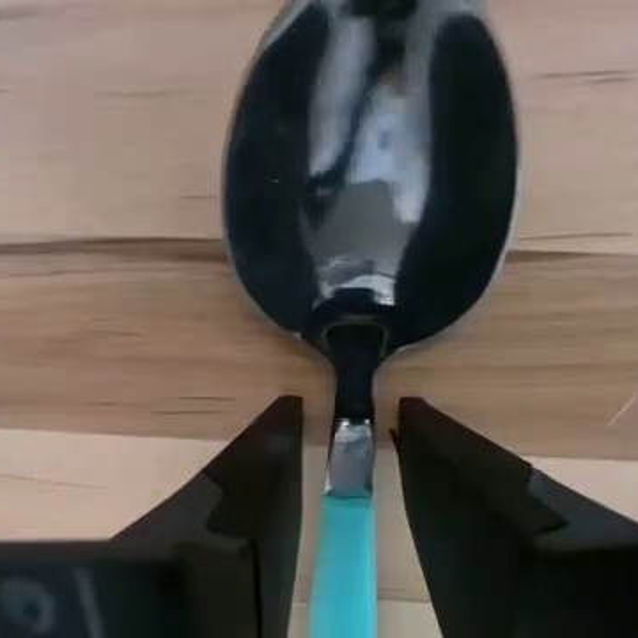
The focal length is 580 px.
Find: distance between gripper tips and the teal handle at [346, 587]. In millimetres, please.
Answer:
31 mm
